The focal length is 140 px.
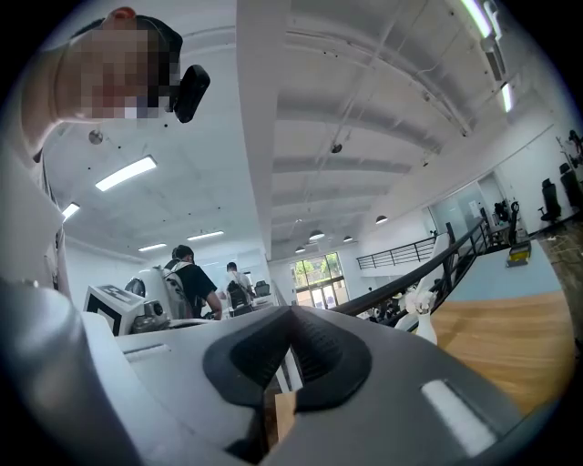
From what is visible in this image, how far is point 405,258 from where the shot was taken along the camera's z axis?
194.70 inches

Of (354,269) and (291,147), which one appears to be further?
(354,269)

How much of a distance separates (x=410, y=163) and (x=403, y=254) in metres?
3.71

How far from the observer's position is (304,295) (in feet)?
24.63

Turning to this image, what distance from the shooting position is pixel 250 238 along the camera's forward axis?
5494mm

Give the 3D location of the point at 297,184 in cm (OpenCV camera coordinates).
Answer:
(15.5, -151.0, 388.0)

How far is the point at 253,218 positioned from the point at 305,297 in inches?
205.35

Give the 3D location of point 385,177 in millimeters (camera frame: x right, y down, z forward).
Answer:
(3461, -2151, 4318)

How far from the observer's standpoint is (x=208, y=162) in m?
2.43

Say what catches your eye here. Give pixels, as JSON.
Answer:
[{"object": "vase", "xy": [420, 313]}]

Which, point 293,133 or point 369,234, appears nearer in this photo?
point 293,133

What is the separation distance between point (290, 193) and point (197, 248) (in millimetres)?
4408

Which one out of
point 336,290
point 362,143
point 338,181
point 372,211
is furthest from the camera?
point 336,290

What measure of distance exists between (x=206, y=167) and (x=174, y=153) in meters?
0.74

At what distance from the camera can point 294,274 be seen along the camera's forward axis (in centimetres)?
761.2

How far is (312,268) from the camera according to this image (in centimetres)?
778.0

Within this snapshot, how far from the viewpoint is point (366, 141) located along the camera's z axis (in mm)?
2681

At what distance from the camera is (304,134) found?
2299 millimetres
